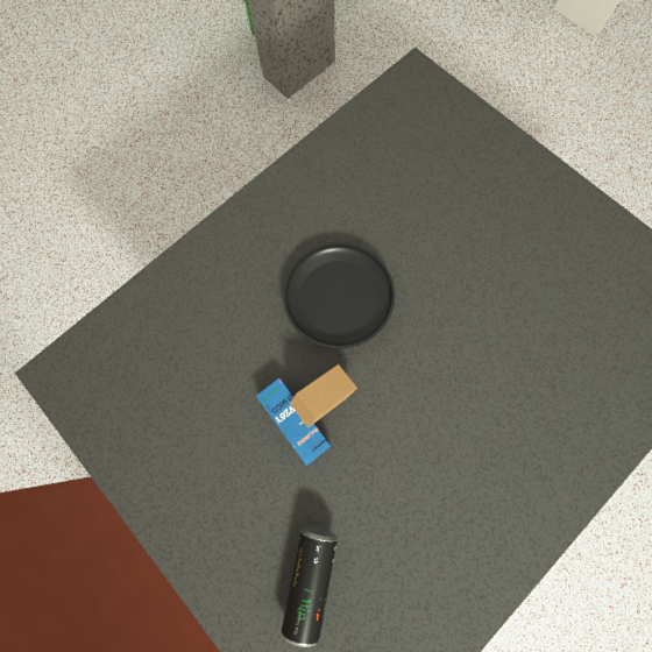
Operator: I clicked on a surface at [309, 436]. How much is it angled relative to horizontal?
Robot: 0 degrees
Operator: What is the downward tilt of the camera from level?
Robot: 75 degrees
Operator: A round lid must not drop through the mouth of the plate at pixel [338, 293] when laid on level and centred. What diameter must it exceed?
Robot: 177 millimeters
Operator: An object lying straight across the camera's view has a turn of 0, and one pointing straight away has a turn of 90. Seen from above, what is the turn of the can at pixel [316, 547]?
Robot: 79 degrees
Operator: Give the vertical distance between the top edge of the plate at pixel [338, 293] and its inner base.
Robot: 18 millimeters
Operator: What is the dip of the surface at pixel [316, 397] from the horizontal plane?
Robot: 25 degrees
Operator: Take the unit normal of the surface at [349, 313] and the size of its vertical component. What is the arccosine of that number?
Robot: 0 degrees
